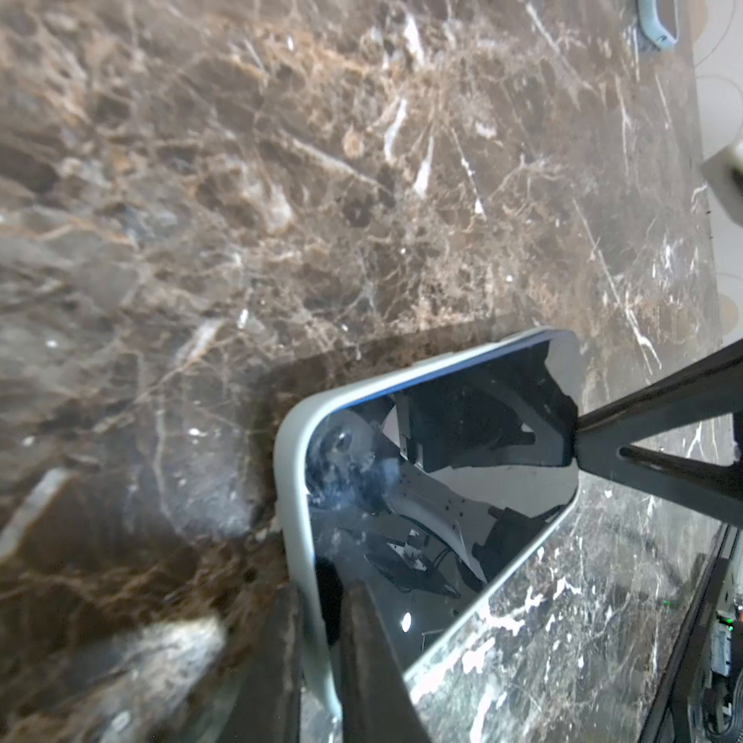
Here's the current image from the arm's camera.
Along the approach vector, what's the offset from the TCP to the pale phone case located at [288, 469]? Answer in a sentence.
The pale phone case located at [288, 469] lies ahead of the gripper tips, along the gripper axis, by 1.1 cm.

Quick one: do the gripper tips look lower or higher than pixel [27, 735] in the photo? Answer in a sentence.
In the photo, the gripper tips appear higher than pixel [27, 735].

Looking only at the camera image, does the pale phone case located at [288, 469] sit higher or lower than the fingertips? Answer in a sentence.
In the camera image, the pale phone case located at [288, 469] appears higher than the fingertips.

